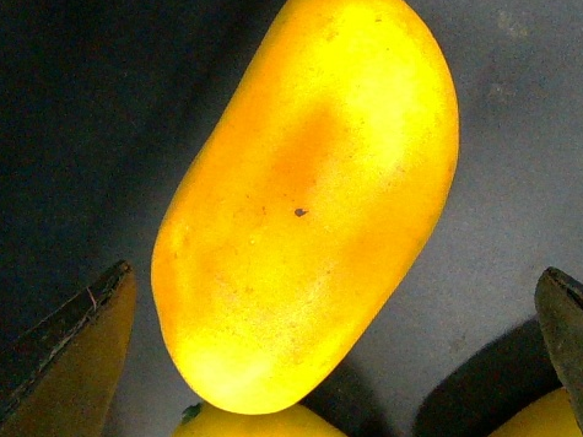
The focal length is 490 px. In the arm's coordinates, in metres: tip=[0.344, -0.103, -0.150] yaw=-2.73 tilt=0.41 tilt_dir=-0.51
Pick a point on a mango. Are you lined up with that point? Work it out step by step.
Mango: pixel (307, 178)
Where the gripper would land: (339, 268)
Gap right in the image ≈ -0.008 m
Gap up in the image ≈ 0.020 m
Image right, in the arm's axes = (cos(yaw), sin(yaw)) = (cos(-2.73), sin(-2.73)) = (-0.916, -0.400)
Image up, in the arm's axes = (-sin(yaw), cos(yaw)) = (0.400, -0.916)
Move = gap right × image right + gap up × image up = -0.008 × (-0.916, -0.400) + 0.020 × (0.400, -0.916) = (0.015, -0.015) m
Target = tip + move = (0.344, -0.103) + (0.015, -0.015) = (0.359, -0.118) m
Distance to move = √(0.015² + (-0.015)²) = 0.021 m
Lined up (within 0.02 m)? 0.021 ≥ 0.02, so no
